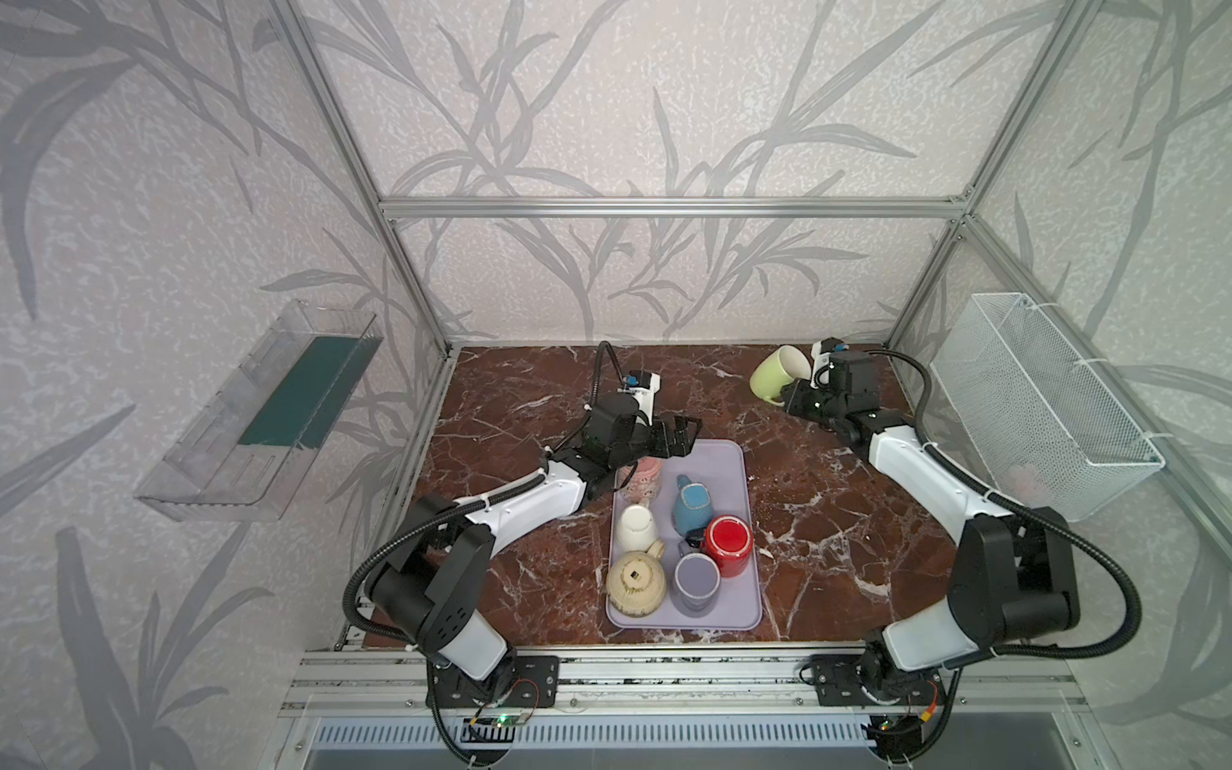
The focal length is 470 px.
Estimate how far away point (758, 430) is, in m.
1.07
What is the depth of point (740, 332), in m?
1.28
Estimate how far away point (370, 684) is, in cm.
76.3
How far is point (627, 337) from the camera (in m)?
1.27
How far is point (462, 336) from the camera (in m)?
1.26
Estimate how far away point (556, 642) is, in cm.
79.2
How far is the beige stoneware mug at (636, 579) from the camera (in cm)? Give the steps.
Physical size ~ 10.0 cm
Opposite edges: (606, 579), (667, 579)
Size in pixels = 667 - 606 = 61 px
Depth = focal length * physical size / size in pixels = 470 * 10.0 / 61 = 77.0 cm
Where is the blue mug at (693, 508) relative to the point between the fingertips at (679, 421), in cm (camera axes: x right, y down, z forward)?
2.2, 15.2, -3.0
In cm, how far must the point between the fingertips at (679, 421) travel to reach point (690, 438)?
7.3
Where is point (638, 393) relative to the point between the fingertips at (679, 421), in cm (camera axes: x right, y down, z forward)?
-7.5, -5.2, -8.4
